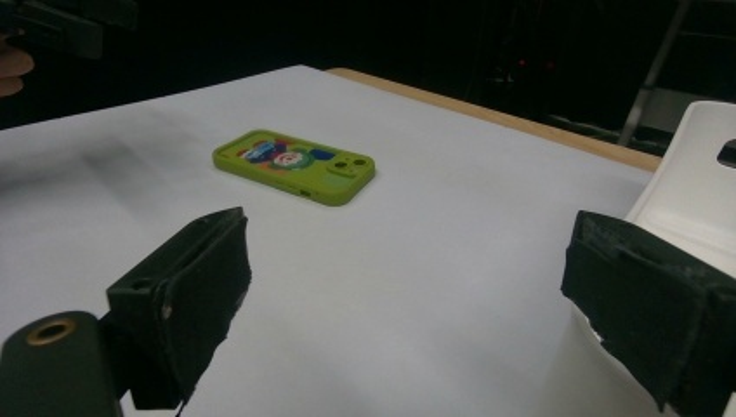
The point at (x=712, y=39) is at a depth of 1266 mm.
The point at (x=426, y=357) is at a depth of 202 mm.
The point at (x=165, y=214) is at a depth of 303 mm.
